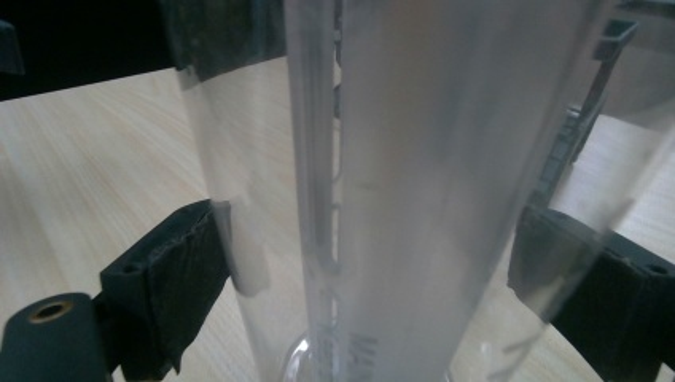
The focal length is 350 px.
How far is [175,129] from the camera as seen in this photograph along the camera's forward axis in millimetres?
303

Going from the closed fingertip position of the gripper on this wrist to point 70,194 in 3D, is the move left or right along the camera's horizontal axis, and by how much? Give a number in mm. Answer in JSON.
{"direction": "left", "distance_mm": 182}

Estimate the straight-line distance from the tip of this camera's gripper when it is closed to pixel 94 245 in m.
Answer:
0.163

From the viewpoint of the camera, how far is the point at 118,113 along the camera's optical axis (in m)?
0.327

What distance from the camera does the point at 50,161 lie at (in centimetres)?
25.5

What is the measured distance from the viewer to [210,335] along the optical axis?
149 mm

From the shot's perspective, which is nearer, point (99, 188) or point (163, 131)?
point (99, 188)

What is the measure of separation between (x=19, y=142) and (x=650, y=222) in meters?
0.463

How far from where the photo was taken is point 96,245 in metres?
0.189

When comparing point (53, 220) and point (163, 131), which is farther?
point (163, 131)

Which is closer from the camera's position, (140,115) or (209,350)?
(209,350)

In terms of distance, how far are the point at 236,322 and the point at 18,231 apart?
0.477 ft

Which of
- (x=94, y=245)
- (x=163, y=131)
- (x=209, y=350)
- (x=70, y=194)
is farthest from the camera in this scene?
(x=163, y=131)

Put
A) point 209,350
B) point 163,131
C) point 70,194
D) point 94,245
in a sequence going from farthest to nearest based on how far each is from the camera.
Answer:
1. point 163,131
2. point 70,194
3. point 94,245
4. point 209,350

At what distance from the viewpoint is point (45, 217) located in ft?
0.672

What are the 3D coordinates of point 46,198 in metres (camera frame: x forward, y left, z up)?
(0.220, 0.185, -0.005)

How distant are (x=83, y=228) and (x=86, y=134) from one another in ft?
0.432

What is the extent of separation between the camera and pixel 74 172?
245mm

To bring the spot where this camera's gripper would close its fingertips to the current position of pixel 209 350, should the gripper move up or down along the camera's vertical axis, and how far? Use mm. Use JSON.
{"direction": "down", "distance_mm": 60}

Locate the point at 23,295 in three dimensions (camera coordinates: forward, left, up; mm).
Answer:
(161, 147, -49)

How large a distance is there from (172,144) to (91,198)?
0.078 m

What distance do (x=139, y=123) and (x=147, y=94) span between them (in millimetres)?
74

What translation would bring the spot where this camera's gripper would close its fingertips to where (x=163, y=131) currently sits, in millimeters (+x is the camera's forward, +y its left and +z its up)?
(188, 160, 58)

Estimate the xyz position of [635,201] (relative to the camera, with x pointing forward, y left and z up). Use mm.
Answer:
(236, -206, -7)

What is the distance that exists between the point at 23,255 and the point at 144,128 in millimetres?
151

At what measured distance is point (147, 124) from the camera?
0.309 m

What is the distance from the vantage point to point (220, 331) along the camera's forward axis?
0.493 ft
